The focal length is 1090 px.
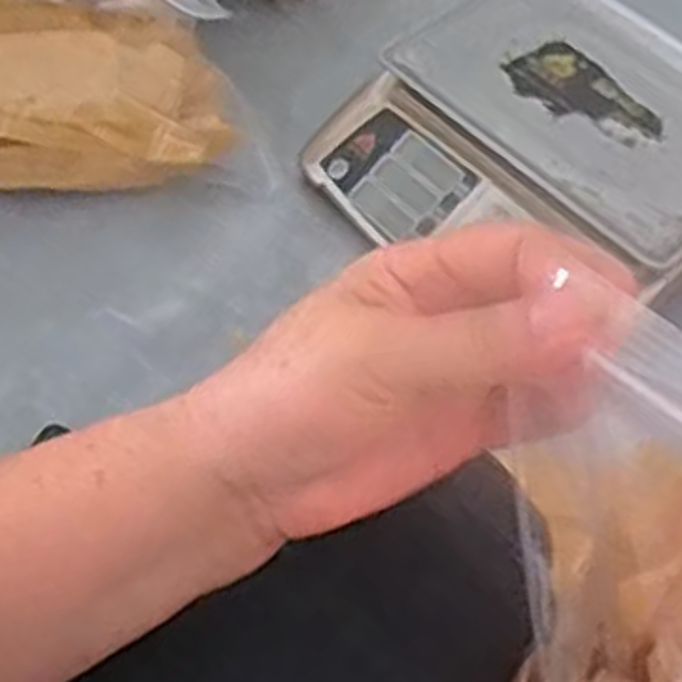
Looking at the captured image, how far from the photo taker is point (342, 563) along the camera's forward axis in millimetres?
357

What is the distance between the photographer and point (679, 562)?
1.126 feet

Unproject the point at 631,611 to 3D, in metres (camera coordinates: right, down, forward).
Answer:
(0.086, 0.080, 0.346)

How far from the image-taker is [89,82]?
961 millimetres

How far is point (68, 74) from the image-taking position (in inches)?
37.53

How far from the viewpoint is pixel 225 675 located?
36.3 centimetres

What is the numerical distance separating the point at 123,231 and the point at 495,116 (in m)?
0.36

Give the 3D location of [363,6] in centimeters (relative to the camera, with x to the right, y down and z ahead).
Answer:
(2.6, -38.8, 124.5)

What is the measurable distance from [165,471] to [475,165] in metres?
0.73

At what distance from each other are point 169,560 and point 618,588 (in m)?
0.14

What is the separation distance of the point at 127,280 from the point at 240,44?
37.0 centimetres

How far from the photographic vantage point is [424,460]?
35.0 centimetres

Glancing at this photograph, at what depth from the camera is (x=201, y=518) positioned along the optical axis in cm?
33.0

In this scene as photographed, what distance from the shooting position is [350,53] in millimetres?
1244

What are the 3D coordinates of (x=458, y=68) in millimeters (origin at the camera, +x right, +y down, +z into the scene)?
(111, -261, 1042)

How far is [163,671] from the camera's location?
36.1 centimetres
